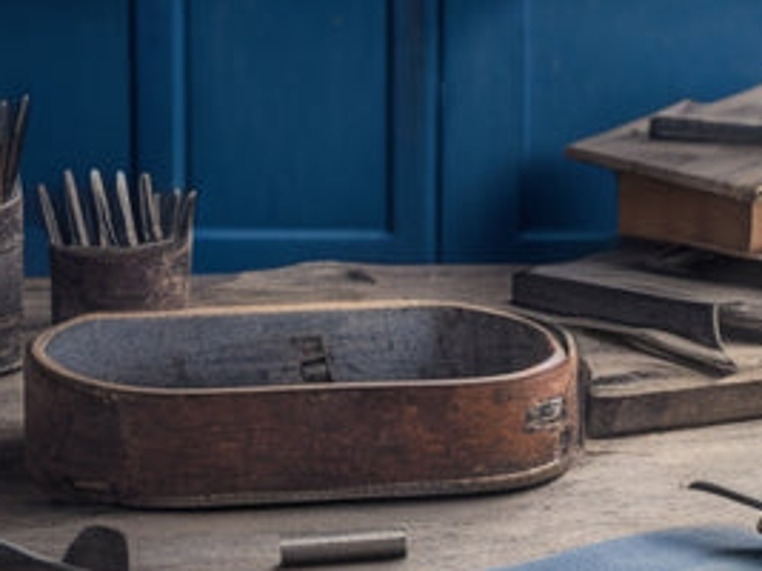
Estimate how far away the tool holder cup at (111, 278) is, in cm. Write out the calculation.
Edges: (50, 284), (191, 273)
Physical span ~ 13.8 cm
Span in the image = sqrt((191 - 50)**2 + (284 - 273)**2) = 141 px
Focal length ~ 2520 px
Distance = focal length * physical span / span in the image = 2520 * 13.8 / 141 = 246.6 cm
